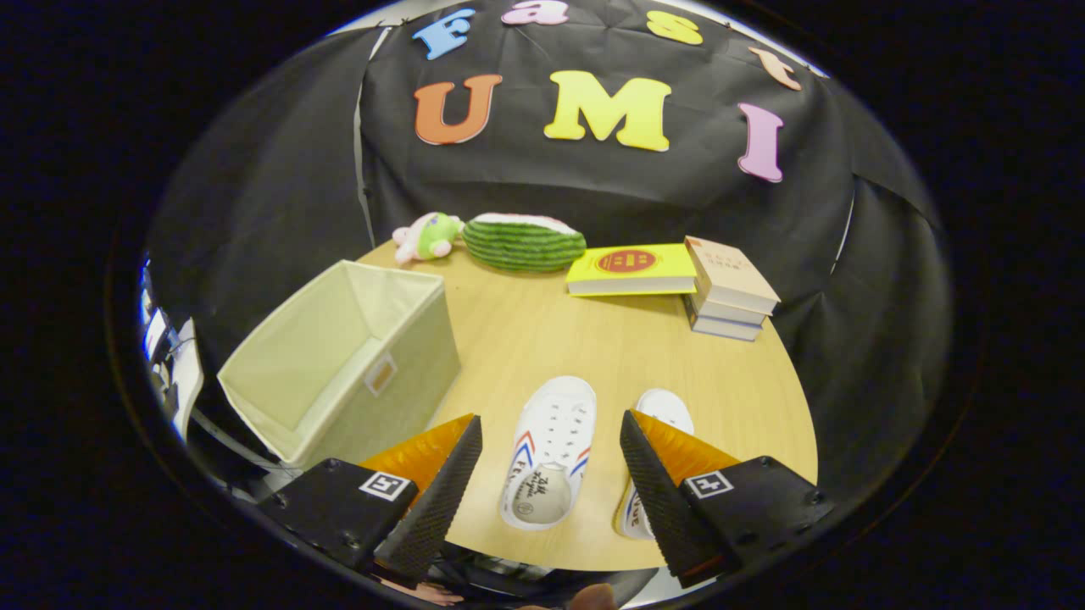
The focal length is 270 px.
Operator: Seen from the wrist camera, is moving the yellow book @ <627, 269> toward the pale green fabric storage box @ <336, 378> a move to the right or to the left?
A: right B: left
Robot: B
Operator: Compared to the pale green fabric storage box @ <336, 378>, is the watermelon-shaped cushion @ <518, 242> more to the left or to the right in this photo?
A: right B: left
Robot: A
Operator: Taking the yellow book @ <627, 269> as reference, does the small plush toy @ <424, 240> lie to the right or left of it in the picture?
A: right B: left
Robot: B
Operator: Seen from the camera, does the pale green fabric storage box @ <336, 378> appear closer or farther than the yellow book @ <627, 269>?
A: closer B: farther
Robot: A
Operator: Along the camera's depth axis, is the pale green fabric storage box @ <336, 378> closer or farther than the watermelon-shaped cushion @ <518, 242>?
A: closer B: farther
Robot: A
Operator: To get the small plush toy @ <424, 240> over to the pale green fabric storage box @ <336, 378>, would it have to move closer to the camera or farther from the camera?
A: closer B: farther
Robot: A
